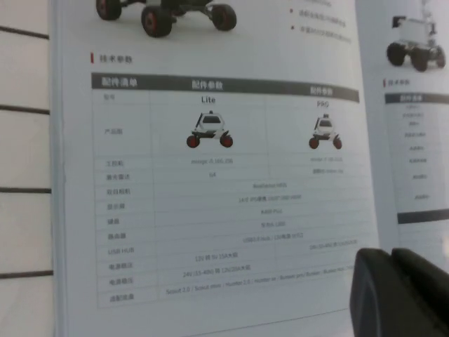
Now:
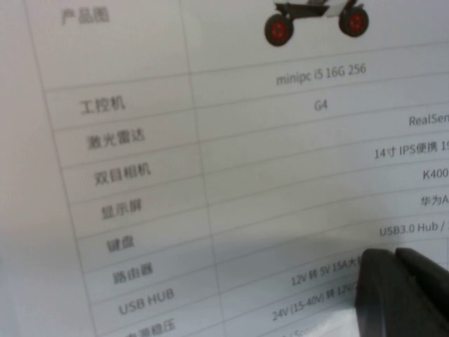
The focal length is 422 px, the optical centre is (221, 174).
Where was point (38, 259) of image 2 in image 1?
[61, 243]
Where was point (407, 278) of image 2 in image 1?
on the gripper
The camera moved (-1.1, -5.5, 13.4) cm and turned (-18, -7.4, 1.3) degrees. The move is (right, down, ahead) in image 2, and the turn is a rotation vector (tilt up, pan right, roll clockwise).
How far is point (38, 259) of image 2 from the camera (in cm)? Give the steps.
Same point in image 1: (61, 243)
Lens distortion: small
Without the rotation = (61, 243) rotated by (18, 7.4, -1.3) degrees = (121, 112)
Shift in y = 112 − 259 = -147 px
Pixels from centre = 112 − 174 = -62 px
Depth = (focal length × move down − pixels from centre × move ahead) / shift = (422 × (-5.5) − (-62) × 13.4) / (-147) = (-2321 − (-830.8)) / (-147) = -1490.2 / (-147) = 10.1 cm
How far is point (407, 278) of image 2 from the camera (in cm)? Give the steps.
Same point in image 1: it moves with the camera, so can't triangulate
Depth ≈ 9.3 cm
